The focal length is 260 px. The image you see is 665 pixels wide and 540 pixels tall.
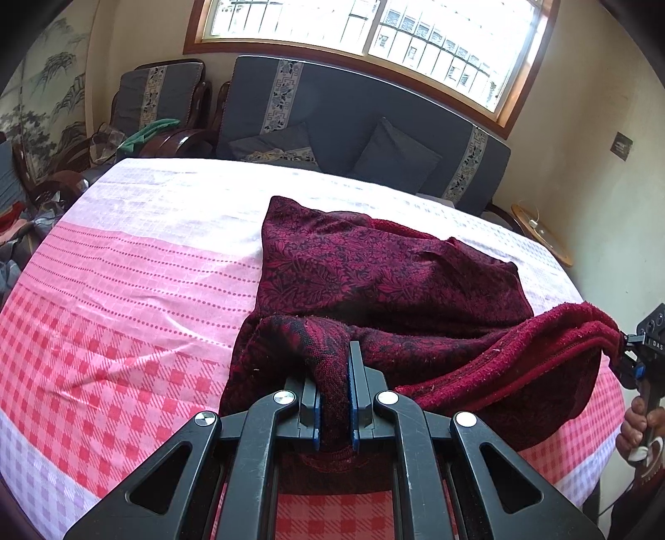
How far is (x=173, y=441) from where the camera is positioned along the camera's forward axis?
0.052 m

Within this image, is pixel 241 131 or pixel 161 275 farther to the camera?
pixel 241 131

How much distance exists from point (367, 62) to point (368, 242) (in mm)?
1259

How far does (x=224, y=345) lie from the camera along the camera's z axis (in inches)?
8.33

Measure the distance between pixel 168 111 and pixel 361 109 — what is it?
96.6cm

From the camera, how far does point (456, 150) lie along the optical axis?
110.9 centimetres

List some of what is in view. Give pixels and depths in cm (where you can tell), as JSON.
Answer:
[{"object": "window", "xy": [374, 25]}, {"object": "dark red garment", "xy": [374, 270], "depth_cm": 26.6}, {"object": "dark sofa", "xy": [353, 108], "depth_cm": 99.5}, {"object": "round wooden stool", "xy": [540, 236], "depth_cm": 104.7}]

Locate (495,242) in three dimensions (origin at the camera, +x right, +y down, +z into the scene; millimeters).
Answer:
(395, -95, 533)

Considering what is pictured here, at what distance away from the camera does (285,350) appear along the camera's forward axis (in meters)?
0.103

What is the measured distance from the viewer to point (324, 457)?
0.277ft

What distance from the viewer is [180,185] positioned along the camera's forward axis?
0.353m

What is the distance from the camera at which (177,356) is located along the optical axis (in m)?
0.190

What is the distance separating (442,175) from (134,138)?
1.461 meters

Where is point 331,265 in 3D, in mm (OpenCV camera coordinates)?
(-2, -15, 253)

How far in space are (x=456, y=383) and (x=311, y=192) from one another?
0.391 m

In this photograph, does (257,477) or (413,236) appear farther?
(413,236)

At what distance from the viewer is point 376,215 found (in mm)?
432

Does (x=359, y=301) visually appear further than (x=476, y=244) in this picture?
No
